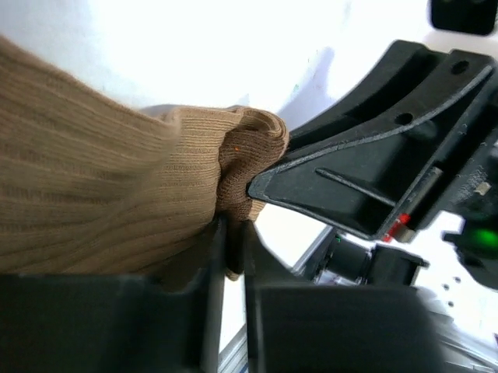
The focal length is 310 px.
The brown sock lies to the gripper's left.
